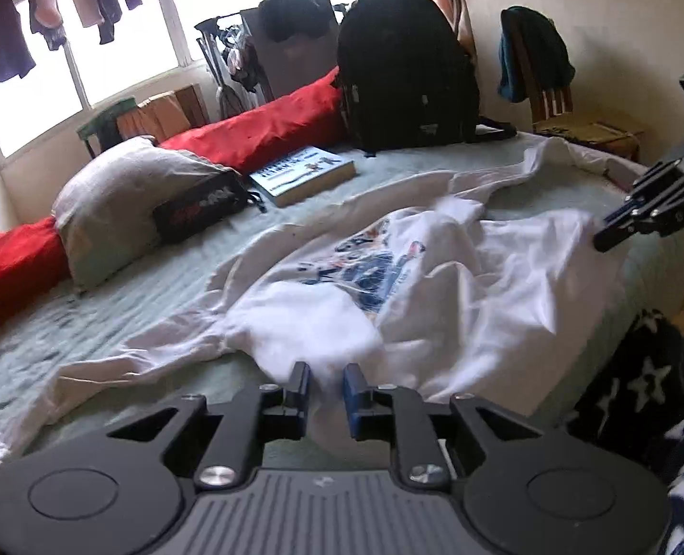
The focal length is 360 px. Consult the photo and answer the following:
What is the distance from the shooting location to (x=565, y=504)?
4.5cm

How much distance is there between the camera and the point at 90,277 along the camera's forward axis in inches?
24.54

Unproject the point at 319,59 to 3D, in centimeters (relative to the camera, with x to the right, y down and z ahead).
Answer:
(-11.7, -129.0, 182.1)

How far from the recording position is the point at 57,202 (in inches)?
35.08

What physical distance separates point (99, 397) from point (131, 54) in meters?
2.594

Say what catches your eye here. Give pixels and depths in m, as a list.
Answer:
- rumpled white shirt (446,276): 0.296 m
- grey pillow (116,203): 0.673 m
- small black pouch (202,208): 0.700 m
- black backpack (402,64): 0.748 m
- book (303,175): 0.739 m
- bed (145,309): 0.486 m

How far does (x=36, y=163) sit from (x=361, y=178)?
8.005ft

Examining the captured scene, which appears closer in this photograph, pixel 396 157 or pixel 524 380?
pixel 524 380

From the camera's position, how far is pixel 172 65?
203.5 cm

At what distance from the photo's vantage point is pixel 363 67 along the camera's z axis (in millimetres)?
774

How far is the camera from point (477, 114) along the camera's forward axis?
822 mm

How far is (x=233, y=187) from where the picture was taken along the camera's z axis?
2.398ft

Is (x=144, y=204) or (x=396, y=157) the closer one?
(x=144, y=204)

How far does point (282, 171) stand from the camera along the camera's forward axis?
0.808m

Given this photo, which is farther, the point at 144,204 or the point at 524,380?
the point at 144,204

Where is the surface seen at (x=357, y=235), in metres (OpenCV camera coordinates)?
(0.021, -0.056, 0.475)

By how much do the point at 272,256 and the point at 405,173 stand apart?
0.345 metres

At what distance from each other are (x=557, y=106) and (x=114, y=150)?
173.6 cm
